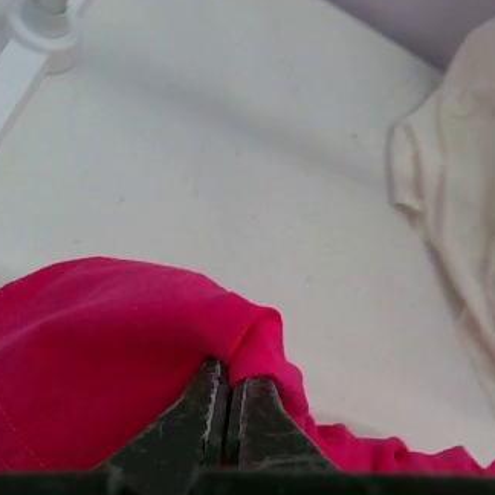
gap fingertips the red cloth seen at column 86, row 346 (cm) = 4.4
